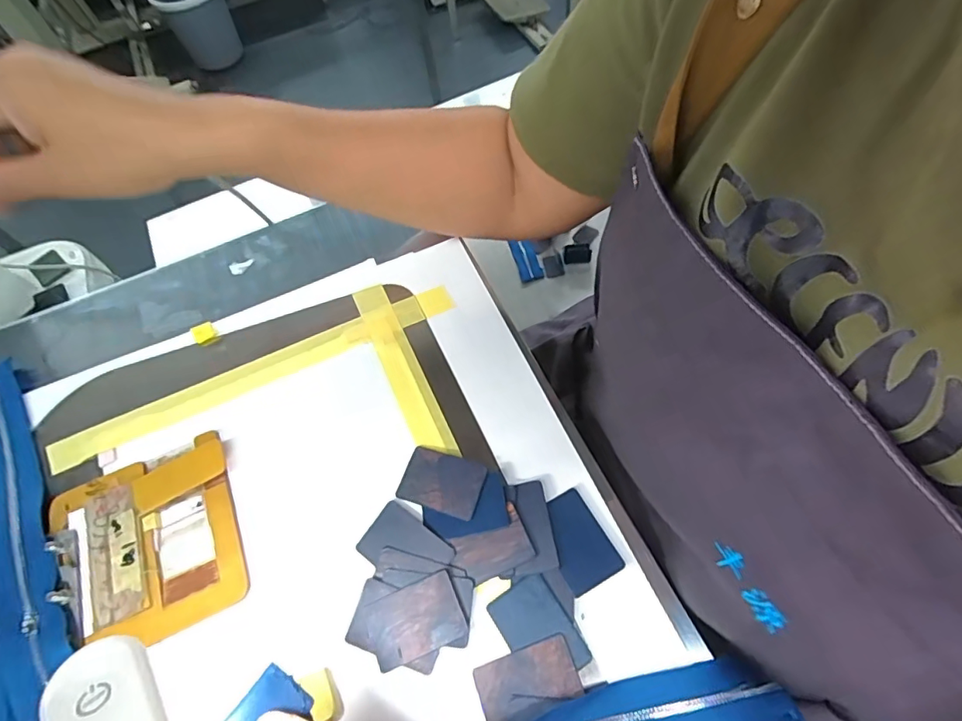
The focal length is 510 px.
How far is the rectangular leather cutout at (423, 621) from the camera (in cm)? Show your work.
Endpoints: (370, 643), (459, 603)
Physical span ≈ 5.4 cm
Span in pixels = sqrt((459 - 370)^2 + (643 - 603)^2) = 98 px
Depth = focal length * physical span / span in pixels = 510 * 5.4 / 98 = 28.1 cm
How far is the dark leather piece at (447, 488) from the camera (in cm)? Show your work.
Endpoints: (405, 469), (479, 495)
Physical span ≈ 4.9 cm
Span in pixels = sqrt((479 - 405)^2 + (495 - 469)^2) = 78 px
Depth = focal length * physical span / span in pixels = 510 * 4.9 / 78 = 32.0 cm
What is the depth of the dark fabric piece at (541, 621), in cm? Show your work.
Endpoints: (520, 579), (581, 669)
Physical span ≈ 5.9 cm
Span in pixels = sqrt((581 - 520)^2 + (669 - 579)^2) = 109 px
Depth = focal length * physical span / span in pixels = 510 * 5.9 / 109 = 27.6 cm
